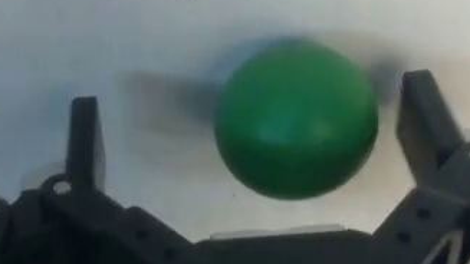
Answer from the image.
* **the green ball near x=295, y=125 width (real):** 4 cm
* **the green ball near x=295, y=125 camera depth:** 23 cm
